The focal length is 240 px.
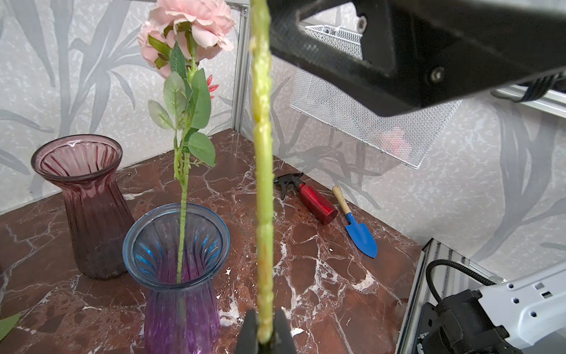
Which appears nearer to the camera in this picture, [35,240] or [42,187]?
[35,240]

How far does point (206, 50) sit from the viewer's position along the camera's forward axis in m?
0.236

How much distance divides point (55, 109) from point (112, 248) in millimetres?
320

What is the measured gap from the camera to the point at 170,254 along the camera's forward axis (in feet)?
0.881

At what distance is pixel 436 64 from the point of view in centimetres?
10.9

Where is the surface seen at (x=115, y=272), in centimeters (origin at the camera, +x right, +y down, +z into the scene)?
(-28.6, 15.2, 38.7)

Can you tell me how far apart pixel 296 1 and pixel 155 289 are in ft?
0.715

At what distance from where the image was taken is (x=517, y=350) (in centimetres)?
32.3

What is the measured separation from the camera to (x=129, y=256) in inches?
8.37

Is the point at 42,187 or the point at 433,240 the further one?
the point at 433,240

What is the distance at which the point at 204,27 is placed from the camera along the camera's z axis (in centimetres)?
21.6

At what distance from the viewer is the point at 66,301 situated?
13.91 inches

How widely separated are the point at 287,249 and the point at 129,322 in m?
0.313

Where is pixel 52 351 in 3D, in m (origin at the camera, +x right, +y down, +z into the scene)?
(-0.321, 0.227, 0.305)

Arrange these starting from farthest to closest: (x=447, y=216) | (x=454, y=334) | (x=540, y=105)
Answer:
(x=447, y=216) > (x=540, y=105) > (x=454, y=334)

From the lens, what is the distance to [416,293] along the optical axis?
0.524 meters

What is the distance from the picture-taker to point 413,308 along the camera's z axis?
49.6 cm

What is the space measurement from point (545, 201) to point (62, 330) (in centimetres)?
90.1

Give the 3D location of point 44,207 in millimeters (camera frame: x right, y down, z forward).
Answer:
(-497, 59, 467)

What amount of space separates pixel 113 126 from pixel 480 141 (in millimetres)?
849

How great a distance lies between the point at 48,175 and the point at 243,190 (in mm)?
422

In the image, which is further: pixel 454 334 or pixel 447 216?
pixel 447 216

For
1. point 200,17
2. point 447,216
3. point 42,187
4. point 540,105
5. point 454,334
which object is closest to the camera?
point 200,17
